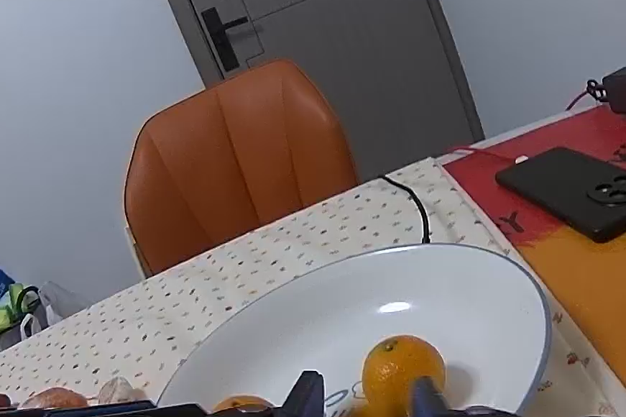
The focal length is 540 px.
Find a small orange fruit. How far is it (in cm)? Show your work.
Location: (396, 361)
Endpoints: (364, 397), (435, 349)
Size in pixels = √((435 − 364)² + (397 − 349)²) = 86 px
Actual size ≈ 3.9 cm
Depth = focal length × actual size / size in pixels = 540 × 3.9 / 86 = 24.5 cm
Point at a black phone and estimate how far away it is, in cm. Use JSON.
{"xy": [604, 200], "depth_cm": 34.8}
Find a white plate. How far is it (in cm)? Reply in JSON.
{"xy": [460, 297], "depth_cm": 28.8}
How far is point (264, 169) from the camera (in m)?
1.047
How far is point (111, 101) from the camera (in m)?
1.750
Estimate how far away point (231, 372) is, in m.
0.307
